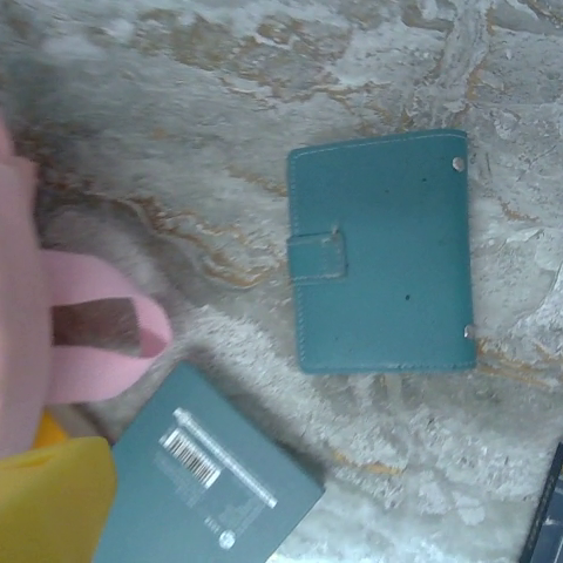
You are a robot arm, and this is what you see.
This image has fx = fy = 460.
- How wide should I open the fingers to get around the small teal clasp notebook in cm?
- 8.0 centimetres.
- the depth at the small teal clasp notebook in cm?
- 19.9 centimetres.
